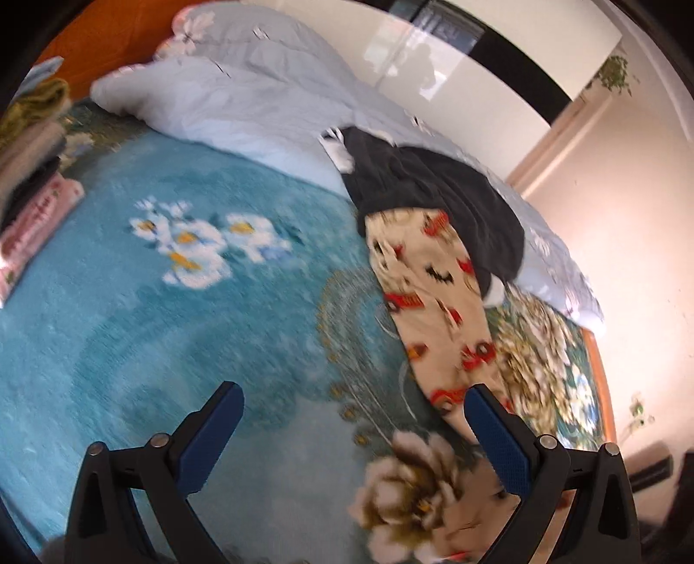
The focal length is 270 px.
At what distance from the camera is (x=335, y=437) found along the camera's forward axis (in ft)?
0.709

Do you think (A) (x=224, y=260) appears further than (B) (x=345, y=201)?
No

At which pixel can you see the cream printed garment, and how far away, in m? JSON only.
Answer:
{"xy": [434, 300], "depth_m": 0.322}

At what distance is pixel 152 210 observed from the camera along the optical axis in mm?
253

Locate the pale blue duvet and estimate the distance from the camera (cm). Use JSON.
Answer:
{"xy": [243, 100], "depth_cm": 36.7}

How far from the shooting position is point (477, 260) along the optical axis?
39.5 centimetres

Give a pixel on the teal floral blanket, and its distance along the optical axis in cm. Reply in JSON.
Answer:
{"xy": [130, 326], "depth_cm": 18.3}

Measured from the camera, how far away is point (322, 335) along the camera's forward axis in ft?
0.878

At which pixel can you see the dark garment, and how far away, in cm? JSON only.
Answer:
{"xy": [438, 195], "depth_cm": 44.0}

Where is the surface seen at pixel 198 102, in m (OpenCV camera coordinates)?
(-0.280, -0.365, 0.327)

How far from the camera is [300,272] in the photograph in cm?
29.9

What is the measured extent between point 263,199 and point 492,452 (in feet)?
1.224

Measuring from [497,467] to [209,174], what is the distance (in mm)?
441

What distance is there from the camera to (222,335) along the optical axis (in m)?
0.223

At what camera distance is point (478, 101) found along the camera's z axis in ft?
3.704

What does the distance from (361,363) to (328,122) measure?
47.4 centimetres

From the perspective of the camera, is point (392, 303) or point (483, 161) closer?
point (392, 303)

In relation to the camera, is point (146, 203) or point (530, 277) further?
point (530, 277)

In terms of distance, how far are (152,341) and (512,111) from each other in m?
1.923

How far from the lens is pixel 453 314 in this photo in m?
0.313

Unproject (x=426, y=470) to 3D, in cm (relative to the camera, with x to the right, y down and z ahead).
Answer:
(7.7, 17.4, 22.8)
